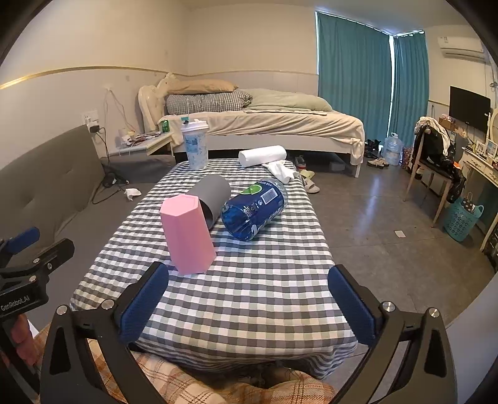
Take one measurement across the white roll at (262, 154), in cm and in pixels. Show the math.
Real size ≈ 14.9 cm
Endpoints: (239, 160), (285, 150)
Size in the image = sqrt((285 - 239)^2 + (160 - 150)^2) = 47 px
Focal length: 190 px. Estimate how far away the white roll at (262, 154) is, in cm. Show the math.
Distance = focal length * real size / size in the image = 190 * 14.9 / 47 = 60.2 cm
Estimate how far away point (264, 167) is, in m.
0.576
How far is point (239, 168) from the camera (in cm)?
57.4
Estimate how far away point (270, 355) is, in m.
0.156
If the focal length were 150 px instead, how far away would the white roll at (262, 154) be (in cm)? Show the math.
Distance = focal length * real size / size in the image = 150 * 14.9 / 47 = 47.6 cm
